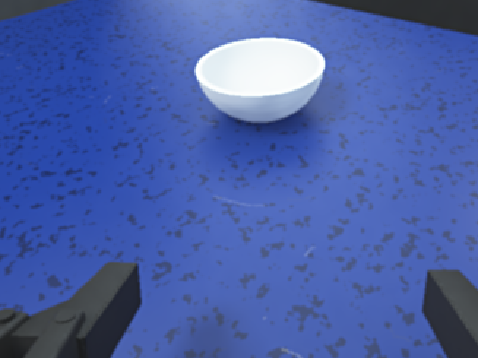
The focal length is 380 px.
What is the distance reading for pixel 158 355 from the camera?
14.7cm

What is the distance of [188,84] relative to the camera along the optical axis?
307mm

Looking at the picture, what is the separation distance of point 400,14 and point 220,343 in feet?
2.279

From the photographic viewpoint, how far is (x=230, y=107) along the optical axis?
0.231 meters

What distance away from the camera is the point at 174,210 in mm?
202

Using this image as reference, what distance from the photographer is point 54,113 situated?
292 millimetres

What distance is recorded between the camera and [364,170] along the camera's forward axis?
20.9 centimetres

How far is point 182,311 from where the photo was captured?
0.523 ft

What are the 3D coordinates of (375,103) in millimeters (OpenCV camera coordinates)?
(97, -54, 259)

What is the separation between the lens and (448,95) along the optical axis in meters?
0.257

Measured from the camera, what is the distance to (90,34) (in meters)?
0.411

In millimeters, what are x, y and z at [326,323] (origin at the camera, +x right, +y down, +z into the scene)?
(35, 56, 147)

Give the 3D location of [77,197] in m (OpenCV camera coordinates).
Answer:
(-0.087, 0.010, 0.219)
